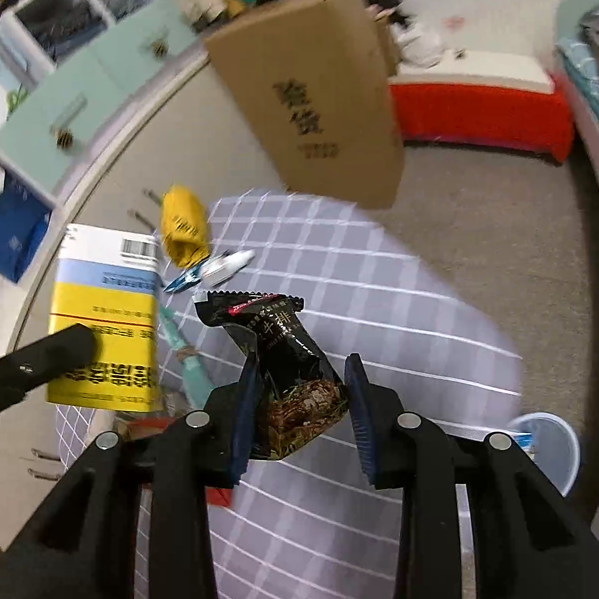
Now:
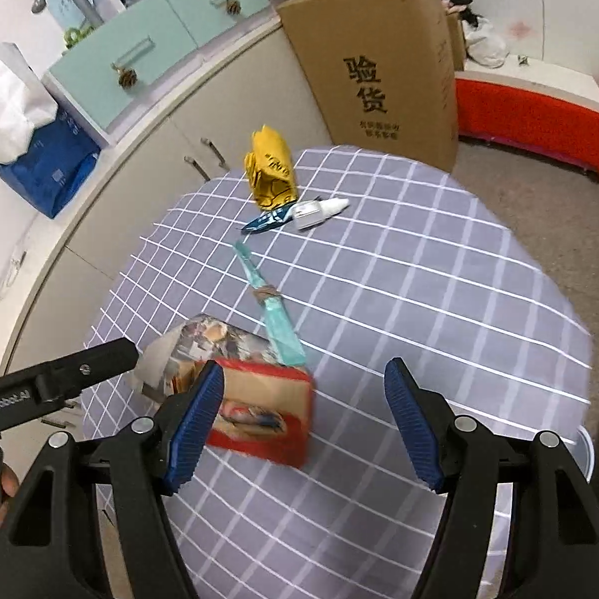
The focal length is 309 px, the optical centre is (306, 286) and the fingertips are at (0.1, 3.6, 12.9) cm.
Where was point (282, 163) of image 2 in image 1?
[190, 223]
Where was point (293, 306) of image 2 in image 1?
[209, 363]
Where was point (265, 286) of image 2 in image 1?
[184, 346]
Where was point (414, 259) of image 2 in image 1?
[316, 304]
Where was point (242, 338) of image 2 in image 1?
[170, 397]
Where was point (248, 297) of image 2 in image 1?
[173, 356]
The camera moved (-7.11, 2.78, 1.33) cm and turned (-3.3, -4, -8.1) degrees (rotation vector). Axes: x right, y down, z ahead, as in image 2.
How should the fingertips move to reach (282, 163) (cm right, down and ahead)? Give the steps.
Same point in image 1: (190, 223)
Lens distortion: too large to triangulate
Depth by eye ≈ 33.0 cm
Right of the camera ≈ -2.7 cm
Down from the camera ≈ -13.9 cm
From the fingertips = (right, down, depth) − fingertips = (-2.7, -13.9, 33.0) − (0.1, 3.6, 12.9) = (-2.8, -17.5, 20.1) cm
Is that point where the fingertips would close? no
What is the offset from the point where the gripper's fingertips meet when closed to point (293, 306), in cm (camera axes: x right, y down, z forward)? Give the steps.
Same point in image 1: (209, 363)
Lens distortion: too large to triangulate
Depth by eye ≈ 28.9 cm
Right of the camera = (x − centre x) × depth ÷ focal length = (293 − 306) × 28.9 ÷ 309 = -1.2 cm
Down from the camera = (y − centre y) × depth ÷ focal length = (306 − 286) × 28.9 ÷ 309 = 1.9 cm
From the fingertips = (right, down, depth) − fingertips = (-1.2, 1.9, 28.9) − (0.1, 3.6, 12.9) = (-1.3, -1.7, 16.0) cm
Is that point where the fingertips would close? no
